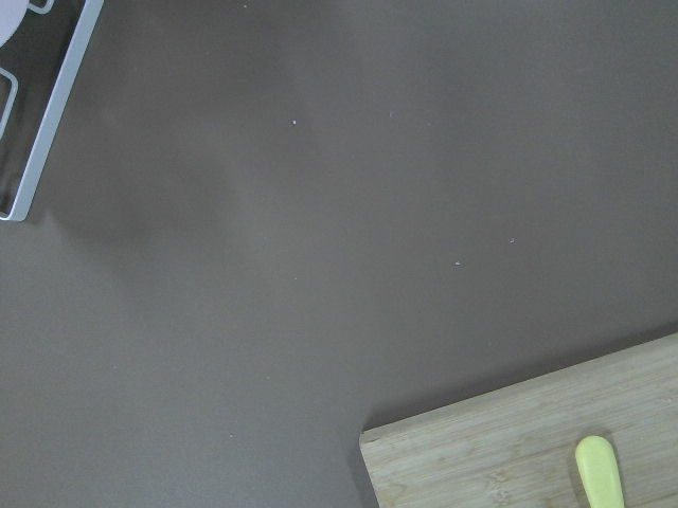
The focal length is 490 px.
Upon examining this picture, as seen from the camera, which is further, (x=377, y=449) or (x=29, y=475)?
(x=29, y=475)

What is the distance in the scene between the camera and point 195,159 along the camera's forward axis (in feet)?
1.029

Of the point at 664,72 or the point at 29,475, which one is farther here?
the point at 29,475

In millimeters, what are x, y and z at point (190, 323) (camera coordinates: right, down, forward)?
(-96, 43, 318)

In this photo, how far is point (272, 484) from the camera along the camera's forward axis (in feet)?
1.046

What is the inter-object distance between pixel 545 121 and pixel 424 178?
8.1 centimetres

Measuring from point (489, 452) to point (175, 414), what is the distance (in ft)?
0.651

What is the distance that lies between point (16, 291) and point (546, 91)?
1.185 feet

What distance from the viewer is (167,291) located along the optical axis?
0.318 m

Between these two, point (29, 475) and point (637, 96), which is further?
point (29, 475)

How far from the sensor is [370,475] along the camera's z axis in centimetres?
29.8

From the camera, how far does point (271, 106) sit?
1.017 ft

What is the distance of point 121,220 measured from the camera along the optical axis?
1.042ft

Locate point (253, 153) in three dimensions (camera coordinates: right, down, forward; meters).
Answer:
(-0.054, -0.065, 0.312)

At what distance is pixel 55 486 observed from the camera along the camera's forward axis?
0.326 m

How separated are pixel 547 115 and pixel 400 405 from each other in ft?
0.661

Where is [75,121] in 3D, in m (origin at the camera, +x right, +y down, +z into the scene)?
(-0.170, -0.087, 0.316)

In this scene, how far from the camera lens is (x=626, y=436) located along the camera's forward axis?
0.288 m

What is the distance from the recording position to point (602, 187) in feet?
0.989

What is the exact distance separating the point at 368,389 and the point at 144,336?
14.8 cm

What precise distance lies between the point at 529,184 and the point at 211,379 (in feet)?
0.772
